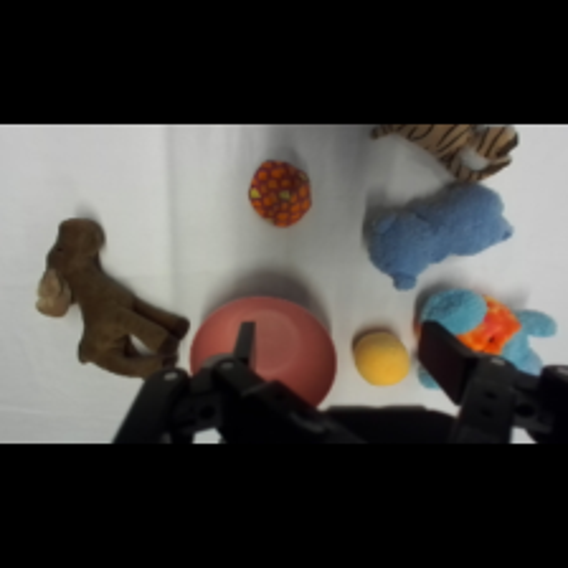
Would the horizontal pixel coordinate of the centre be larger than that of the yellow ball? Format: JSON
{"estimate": "no"}
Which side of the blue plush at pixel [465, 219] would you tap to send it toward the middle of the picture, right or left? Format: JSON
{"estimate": "right"}
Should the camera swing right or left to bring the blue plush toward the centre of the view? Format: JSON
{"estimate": "right"}
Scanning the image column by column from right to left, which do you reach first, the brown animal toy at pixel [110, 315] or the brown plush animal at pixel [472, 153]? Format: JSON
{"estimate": "the brown plush animal"}
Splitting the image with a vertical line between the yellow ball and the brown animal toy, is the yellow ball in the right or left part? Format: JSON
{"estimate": "right"}
